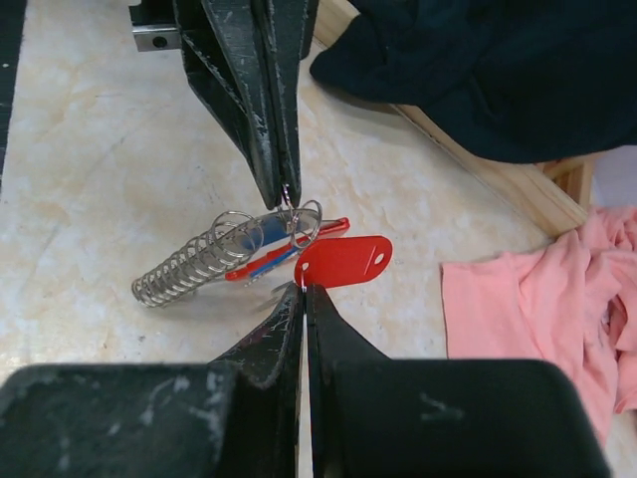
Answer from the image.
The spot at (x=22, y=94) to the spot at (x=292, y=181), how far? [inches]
approximately 10.0 in

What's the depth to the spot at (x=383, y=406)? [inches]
approximately 1.3 in

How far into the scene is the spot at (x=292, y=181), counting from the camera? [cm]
approximately 15.0 cm

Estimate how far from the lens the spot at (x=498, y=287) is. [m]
approximately 0.396 m

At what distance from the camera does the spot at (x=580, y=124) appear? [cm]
approximately 32.9 cm

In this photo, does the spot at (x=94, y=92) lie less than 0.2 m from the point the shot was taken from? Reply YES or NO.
NO

